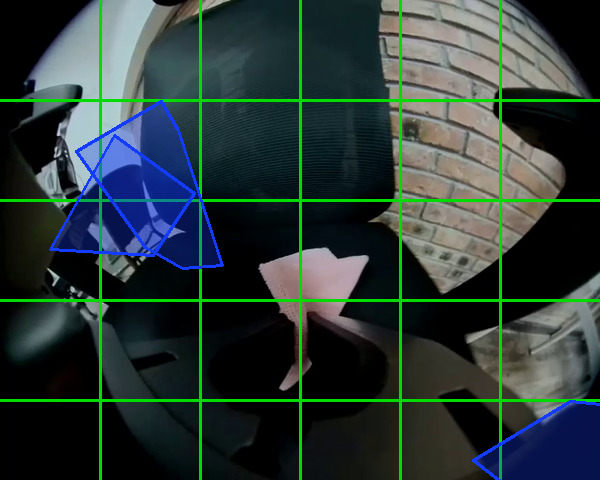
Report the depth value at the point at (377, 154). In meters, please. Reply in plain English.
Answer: The camera is separated from the point at (377, 154) by 0.168 m.
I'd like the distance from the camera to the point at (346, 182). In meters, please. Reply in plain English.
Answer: The point at (346, 182) sits 0.207 m from the camera.
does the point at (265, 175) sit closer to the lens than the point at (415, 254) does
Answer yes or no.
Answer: yes
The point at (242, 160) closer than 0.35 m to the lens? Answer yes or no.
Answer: yes
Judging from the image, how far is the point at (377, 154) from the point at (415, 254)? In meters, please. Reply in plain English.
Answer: The straight-line distance between the point at (377, 154) and the point at (415, 254) is 0.361 m.
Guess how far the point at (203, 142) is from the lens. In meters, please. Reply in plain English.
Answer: Along the camera's viewing axis, the point at (203, 142) is 0.168 m out.
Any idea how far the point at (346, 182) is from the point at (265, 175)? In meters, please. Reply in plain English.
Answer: From the point at (346, 182) to the point at (265, 175) it is 0.126 m.
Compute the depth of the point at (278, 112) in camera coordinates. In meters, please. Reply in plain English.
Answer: From the look of it, the point at (278, 112) is 0.150 m from the camera.
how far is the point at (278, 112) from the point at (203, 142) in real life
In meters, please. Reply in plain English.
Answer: The vector from the point at (203, 142) to the point at (278, 112) has a length of 0.124 m.
